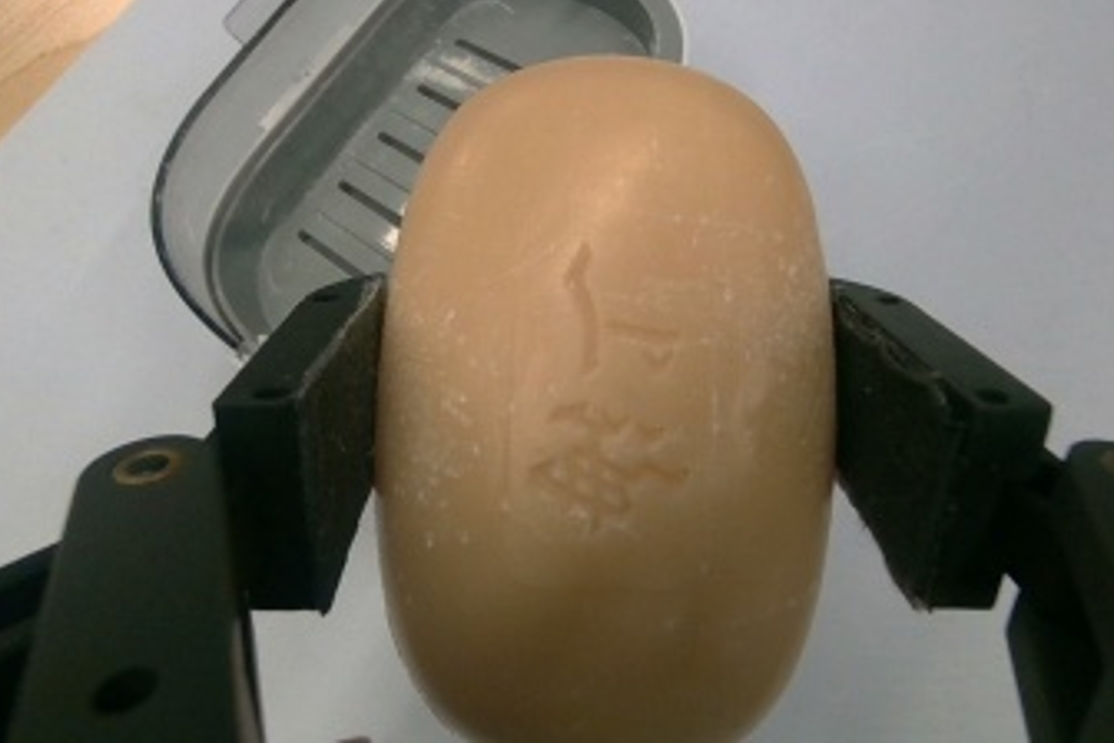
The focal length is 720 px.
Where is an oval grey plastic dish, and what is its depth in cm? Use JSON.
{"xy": [409, 21], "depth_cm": 18.4}
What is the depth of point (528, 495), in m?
0.08
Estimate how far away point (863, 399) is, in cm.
9.0
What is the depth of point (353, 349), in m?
0.09
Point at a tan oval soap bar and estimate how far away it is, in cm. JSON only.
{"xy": [605, 386], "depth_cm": 7.9}
